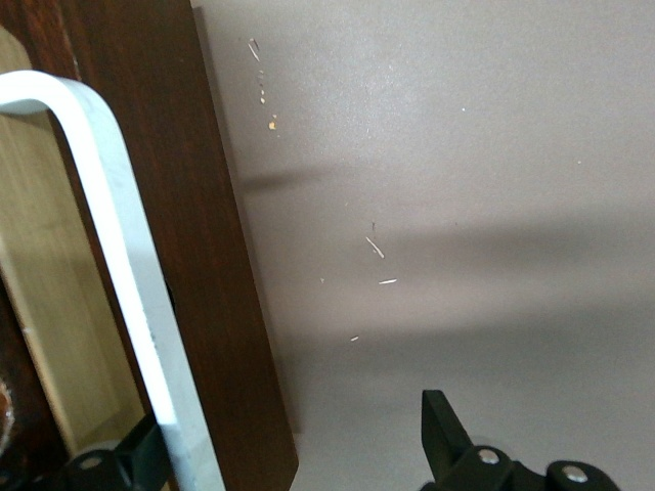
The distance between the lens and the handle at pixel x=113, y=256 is 11.3cm.
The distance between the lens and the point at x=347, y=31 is 22.7cm.
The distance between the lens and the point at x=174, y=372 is 12.5cm.
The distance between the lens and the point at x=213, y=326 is 21.1cm.
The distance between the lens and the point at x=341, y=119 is 24.0cm.
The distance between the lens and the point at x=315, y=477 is 30.7cm.
